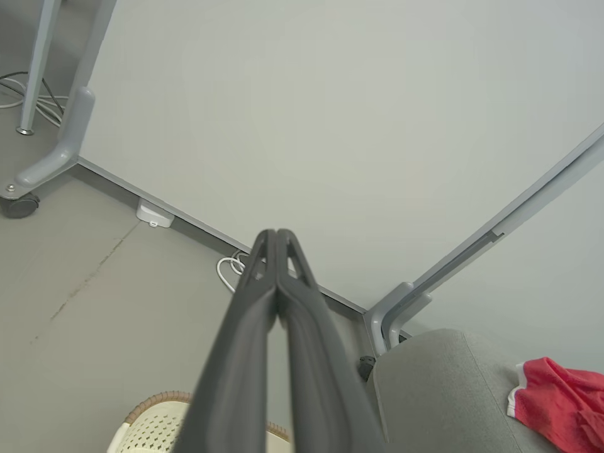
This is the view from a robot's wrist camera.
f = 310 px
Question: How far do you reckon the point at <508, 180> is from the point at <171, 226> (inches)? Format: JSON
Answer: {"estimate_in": 34.2}

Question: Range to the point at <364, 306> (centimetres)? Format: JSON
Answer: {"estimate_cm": 99.1}

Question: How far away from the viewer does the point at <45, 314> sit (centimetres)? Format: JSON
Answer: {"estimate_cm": 50.0}

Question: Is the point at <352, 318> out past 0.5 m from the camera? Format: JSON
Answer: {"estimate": true}

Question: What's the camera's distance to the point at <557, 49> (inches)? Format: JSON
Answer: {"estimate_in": 23.2}

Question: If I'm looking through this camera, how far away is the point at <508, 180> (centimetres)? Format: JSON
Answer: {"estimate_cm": 74.9}

